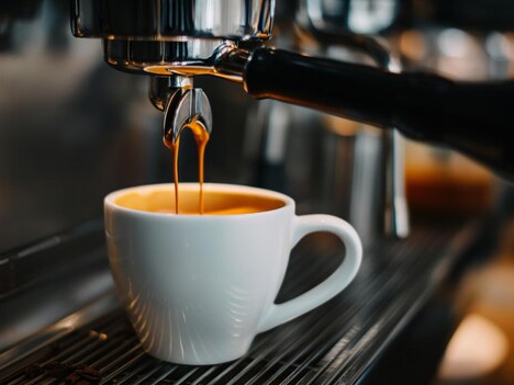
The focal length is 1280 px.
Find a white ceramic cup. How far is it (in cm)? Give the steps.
Position in the image: (212, 273)
Edge pixels: (115, 280), (359, 260)
Size in the image = sqrt((359 - 115)^2 + (280 - 260)^2) = 245 px
True size ≈ 9.1 cm
Distance from the camera = focal length * true size / size in the image = 1280 * 9.1 / 245 = 47.5 cm
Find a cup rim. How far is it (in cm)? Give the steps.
Position in the image: (196, 187)
Edge pixels: (103, 200), (292, 200)
Size in the image = 292 - 103 = 189 px
True size ≈ 7.2 cm
Distance from the camera = focal length * true size / size in the image = 1280 * 7.2 / 189 = 48.8 cm
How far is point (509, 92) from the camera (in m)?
0.37
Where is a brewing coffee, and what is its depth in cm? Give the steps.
Position in the image: (192, 203)
Edge pixels: (115, 201), (282, 203)
Size in the image = sqrt((282 - 115)^2 + (203 - 201)^2) = 167 px
True size ≈ 6.8 cm
Distance from the camera = focal length * true size / size in the image = 1280 * 6.8 / 167 = 52.1 cm
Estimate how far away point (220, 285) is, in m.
0.47
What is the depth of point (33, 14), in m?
0.52
